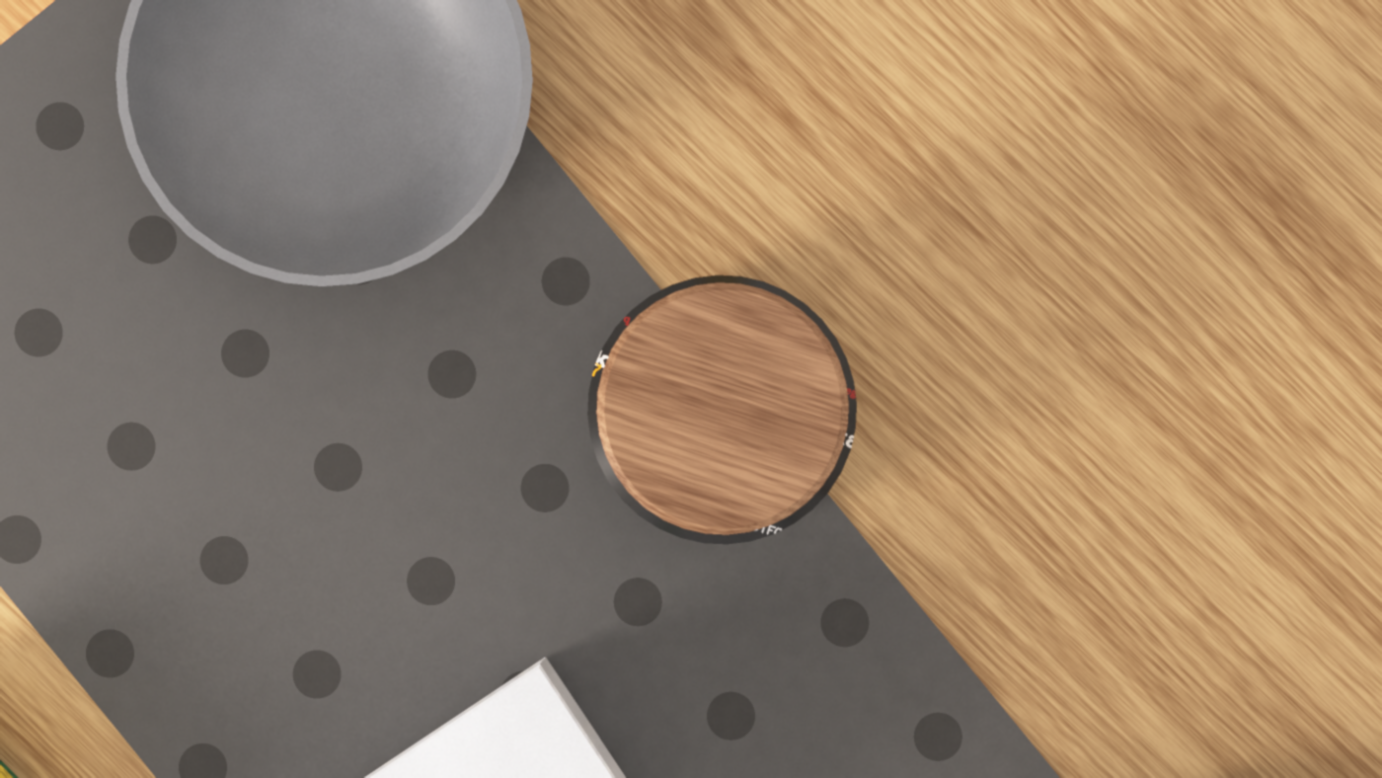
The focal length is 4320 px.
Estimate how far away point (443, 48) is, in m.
1.27
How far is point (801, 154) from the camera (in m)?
1.28
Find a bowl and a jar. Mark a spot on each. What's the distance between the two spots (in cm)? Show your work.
Bowl: at (324, 125), depth ≈ 127.7 cm
Jar: at (722, 409), depth ≈ 114.9 cm
Offset across the image ≈ 14.3 cm
Depth offset = 127.7 - 114.9 = 12.8 cm
Total distance = √(offset across the image² + depth offset²) = √(14.3² + 12.8²) = 19.2 cm
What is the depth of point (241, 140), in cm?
127.6
